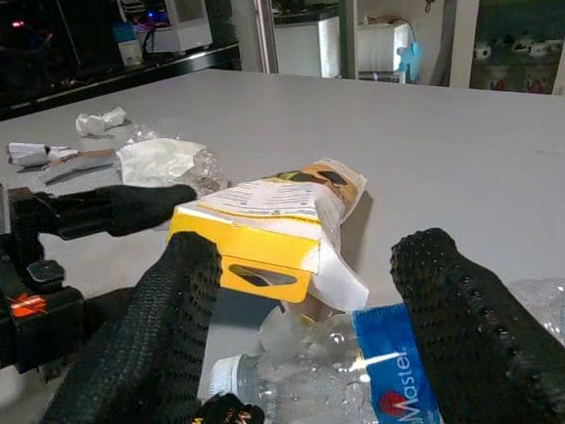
What distance separates pixel (235,245) from the camera? Answer in centimetres. Just the number. 20.0
Taking depth into account, what's the distance between the blue label at (382,377) and pixel (522,121)? Answer in centimetres. Just the number. 40.8
How distant is pixel (54,158) from pixel (449,413)? Answer in centimetres. Just the number. 54.4
